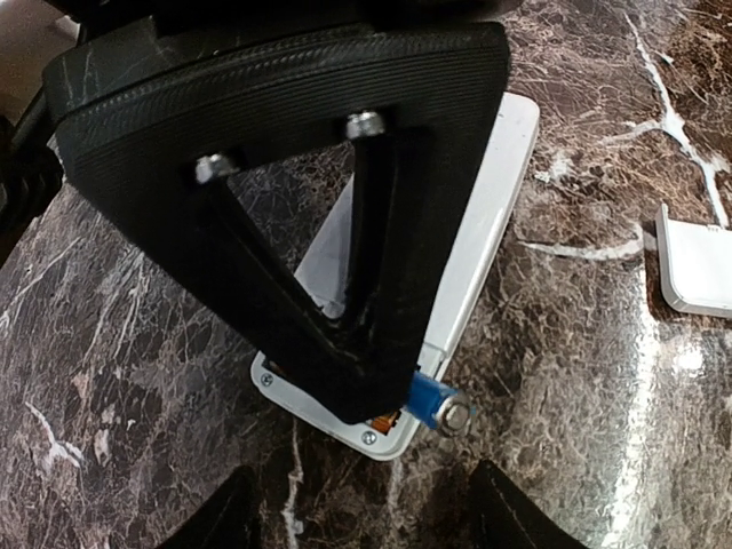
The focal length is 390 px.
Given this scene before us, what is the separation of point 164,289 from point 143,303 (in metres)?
0.013

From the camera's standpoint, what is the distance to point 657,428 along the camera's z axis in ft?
0.291

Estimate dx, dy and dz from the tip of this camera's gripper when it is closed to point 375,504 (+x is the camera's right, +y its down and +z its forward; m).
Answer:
(0.003, 0.015, 0.012)

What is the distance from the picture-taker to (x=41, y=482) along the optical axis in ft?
0.457

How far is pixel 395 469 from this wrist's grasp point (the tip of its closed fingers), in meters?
0.018

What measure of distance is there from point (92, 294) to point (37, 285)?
0.074 metres

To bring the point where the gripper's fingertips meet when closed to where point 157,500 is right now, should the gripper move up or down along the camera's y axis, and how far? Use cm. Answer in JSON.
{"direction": "down", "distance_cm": 3.3}

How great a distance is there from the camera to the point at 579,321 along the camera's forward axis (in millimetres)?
110

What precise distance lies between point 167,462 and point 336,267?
10.0cm

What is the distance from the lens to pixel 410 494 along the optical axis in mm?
103

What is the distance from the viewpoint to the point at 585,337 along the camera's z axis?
107 mm

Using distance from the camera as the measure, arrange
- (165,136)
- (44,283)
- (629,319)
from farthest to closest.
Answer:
(44,283) → (629,319) → (165,136)

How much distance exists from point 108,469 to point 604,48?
0.314 m

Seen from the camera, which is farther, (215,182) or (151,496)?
(151,496)

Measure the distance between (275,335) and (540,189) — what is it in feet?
0.365

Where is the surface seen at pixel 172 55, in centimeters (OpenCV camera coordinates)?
(-2.4, -2.9, 4.2)

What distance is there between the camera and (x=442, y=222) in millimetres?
66

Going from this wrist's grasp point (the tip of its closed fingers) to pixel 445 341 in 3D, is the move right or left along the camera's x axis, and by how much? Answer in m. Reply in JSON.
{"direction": "right", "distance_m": 0.022}

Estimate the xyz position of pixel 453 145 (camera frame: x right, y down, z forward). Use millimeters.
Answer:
(15, -20, 57)

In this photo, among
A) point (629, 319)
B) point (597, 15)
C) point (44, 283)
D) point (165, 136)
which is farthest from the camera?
point (44, 283)

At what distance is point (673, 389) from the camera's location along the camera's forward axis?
9.1 cm

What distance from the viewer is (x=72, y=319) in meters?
0.175

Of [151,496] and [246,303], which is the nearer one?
[246,303]

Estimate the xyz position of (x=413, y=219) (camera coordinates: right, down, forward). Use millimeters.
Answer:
(10, -10, 66)

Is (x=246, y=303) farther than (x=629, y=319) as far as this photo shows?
No

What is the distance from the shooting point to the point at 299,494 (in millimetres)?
112

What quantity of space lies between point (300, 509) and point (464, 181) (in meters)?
0.108
